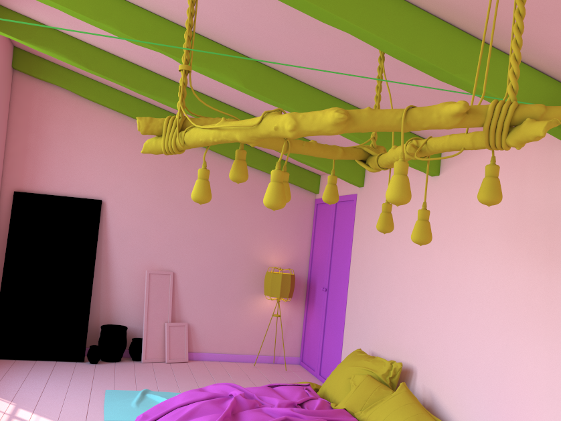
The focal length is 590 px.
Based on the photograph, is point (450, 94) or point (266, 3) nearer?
point (266, 3)

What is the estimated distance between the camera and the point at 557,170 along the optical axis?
4.13 m

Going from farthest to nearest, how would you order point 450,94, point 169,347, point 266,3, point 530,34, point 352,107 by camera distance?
point 169,347
point 352,107
point 450,94
point 266,3
point 530,34

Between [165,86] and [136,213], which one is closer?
[165,86]

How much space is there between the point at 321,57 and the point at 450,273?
7.26 ft

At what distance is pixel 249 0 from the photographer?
4.14m

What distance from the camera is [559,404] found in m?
3.86

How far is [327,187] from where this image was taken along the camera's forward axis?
140 inches

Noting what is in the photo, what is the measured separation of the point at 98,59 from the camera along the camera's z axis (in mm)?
6647

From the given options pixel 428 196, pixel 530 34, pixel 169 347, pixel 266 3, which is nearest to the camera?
pixel 530 34

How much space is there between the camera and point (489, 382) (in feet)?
15.0

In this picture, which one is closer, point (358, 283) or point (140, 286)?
point (358, 283)

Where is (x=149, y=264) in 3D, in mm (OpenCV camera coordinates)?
(-1892, 780, 8564)

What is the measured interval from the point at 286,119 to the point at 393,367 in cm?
389

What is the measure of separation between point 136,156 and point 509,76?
22.5 ft

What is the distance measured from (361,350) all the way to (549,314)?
8.96 ft

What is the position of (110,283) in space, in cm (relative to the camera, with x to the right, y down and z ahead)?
(-242, 103, 842)

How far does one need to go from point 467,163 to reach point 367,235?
83.7 inches

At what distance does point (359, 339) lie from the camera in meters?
7.06

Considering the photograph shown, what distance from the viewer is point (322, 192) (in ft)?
29.4

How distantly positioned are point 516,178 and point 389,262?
2186 millimetres

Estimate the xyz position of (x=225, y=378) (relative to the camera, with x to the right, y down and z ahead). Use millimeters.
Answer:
(-721, 2217, 7775)

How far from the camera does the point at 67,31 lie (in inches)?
255
